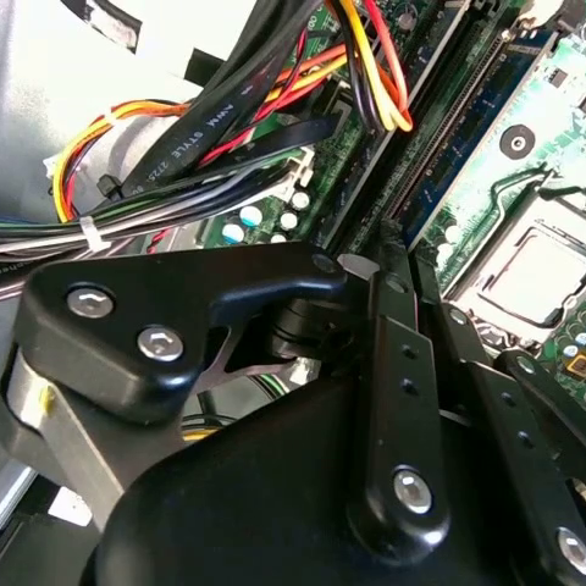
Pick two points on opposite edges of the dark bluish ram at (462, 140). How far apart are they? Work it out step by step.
Actual size ≈ 7.1 cm
Edges: (404, 225), (536, 35)
Apparent size = √((536 - 404)² + (225 - 35)²) = 231 px
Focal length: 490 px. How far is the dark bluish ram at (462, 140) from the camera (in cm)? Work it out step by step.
Depth = focal length × actual size / apparent size = 490 × 7.1 / 231 = 15.1 cm
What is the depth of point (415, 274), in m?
0.145
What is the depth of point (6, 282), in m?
0.111
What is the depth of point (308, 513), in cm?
6.2
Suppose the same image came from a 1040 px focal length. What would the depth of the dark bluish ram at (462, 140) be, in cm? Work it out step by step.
Depth = focal length × actual size / apparent size = 1040 × 7.1 / 231 = 32.0 cm
